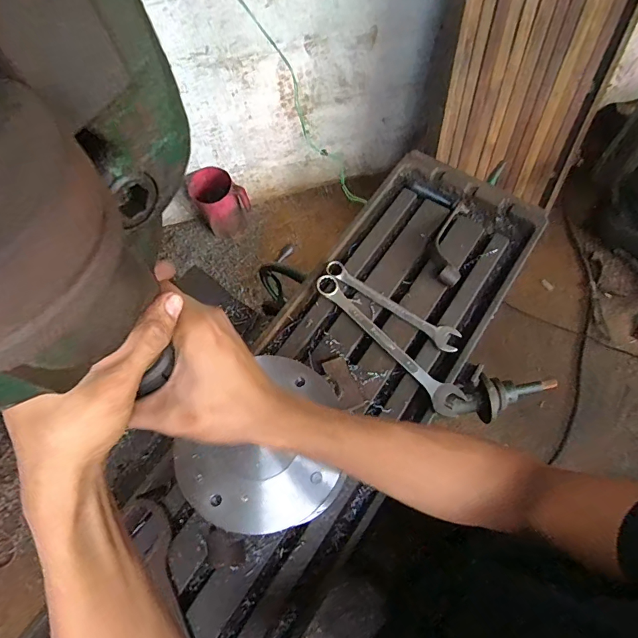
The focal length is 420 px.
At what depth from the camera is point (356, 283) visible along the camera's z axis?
0.63m

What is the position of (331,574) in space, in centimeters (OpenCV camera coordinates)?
(1.6, 31.7, 52.0)

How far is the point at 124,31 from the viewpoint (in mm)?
84

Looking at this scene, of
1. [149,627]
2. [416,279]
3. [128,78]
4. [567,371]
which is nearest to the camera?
[128,78]

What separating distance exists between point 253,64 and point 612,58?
103.2 cm

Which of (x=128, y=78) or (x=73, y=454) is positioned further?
(x=73, y=454)

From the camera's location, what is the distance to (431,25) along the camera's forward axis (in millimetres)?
1346

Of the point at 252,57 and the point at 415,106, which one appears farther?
the point at 415,106

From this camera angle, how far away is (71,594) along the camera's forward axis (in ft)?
0.77

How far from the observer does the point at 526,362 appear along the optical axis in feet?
4.82

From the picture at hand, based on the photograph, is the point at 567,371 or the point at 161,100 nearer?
the point at 161,100

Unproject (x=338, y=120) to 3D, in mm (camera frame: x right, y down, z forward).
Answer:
(76, -740, 1583)

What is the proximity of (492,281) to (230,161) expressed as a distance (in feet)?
4.13

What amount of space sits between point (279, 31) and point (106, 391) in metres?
1.37

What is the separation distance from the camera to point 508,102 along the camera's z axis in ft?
4.05

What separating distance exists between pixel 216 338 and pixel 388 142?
1.65 m

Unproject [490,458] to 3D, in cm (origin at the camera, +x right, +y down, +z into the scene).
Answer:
(14.6, 11.9, 35.2)

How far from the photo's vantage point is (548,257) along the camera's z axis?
1.58m

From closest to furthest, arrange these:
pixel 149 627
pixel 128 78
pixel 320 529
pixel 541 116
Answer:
1. pixel 128 78
2. pixel 149 627
3. pixel 320 529
4. pixel 541 116

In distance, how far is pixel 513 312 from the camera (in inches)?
56.34

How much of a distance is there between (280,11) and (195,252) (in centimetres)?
92.5

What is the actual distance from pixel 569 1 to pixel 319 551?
4.502 ft

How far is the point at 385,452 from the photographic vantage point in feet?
1.07
